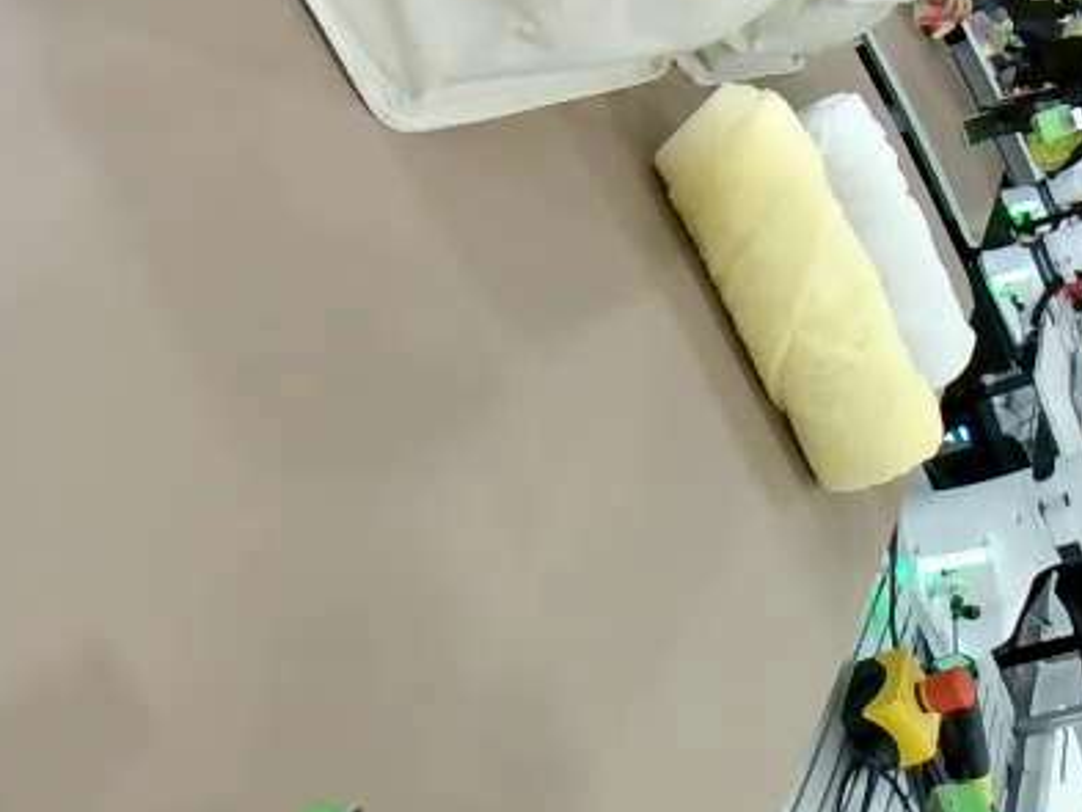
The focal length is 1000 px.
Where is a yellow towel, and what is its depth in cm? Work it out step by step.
Pixel: (799, 282)
Edge pixels: (707, 100), (894, 480)
Size in pixels = √((894 - 707)² + (480 - 100)²) = 424 px
Physical size ≈ 22.0 cm
Distance from the camera = focal length · physical size / size in pixels = 1000 · 22.0 / 424 = 51.9 cm
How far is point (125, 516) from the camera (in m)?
0.220
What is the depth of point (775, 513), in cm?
50.0
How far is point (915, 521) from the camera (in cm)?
107.0
